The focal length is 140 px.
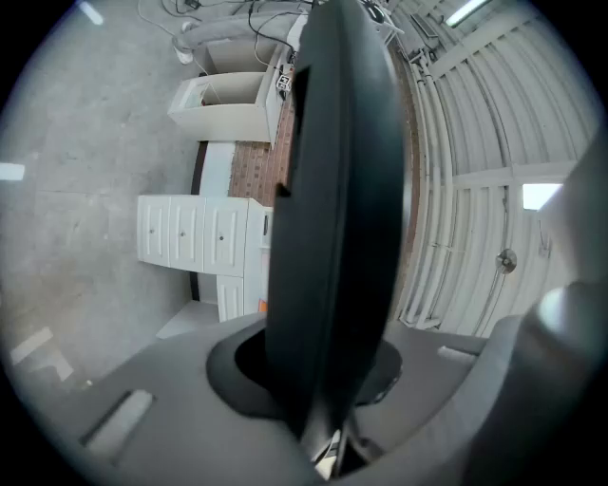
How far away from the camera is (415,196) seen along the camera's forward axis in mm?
1515

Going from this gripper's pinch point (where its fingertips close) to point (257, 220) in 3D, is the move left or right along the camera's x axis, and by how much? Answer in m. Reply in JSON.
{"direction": "left", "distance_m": 0.339}

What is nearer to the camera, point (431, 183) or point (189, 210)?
point (189, 210)

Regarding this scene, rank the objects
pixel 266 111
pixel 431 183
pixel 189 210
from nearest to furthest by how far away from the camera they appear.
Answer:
pixel 189 210, pixel 266 111, pixel 431 183

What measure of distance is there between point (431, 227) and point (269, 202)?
1.786 m

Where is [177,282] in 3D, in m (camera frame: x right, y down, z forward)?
(-1.142, 0.379, 1.000)

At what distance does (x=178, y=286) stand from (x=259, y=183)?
4.003 ft

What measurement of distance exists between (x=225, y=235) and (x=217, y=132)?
38.58 inches

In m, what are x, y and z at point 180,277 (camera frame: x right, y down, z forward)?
(-1.147, 0.346, 1.045)

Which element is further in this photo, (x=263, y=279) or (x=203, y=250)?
(x=263, y=279)

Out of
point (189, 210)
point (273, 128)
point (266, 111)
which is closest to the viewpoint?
point (189, 210)

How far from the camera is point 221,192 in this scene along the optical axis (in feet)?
3.910

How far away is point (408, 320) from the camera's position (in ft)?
4.775

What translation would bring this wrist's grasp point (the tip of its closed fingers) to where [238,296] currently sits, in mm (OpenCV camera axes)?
(-357, 246, 577)

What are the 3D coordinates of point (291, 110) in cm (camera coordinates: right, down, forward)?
(-14.1, -132.7, 116.0)

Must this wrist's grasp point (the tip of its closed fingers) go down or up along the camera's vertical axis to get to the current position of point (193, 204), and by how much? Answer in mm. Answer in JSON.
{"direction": "up", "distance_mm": 233}

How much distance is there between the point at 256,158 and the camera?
1.201 metres

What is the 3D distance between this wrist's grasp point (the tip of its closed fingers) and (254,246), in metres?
0.906

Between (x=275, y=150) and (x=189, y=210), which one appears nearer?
(x=189, y=210)

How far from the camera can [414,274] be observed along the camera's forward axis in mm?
1503

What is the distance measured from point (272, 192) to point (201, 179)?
2.306 feet

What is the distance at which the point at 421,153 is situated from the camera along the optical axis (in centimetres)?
142.6

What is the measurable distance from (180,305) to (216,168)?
1.339m

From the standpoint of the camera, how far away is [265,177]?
49.18 inches

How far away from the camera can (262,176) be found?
1244 mm

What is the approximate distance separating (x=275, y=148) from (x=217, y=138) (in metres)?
0.548

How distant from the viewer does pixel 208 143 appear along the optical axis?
42.35 inches
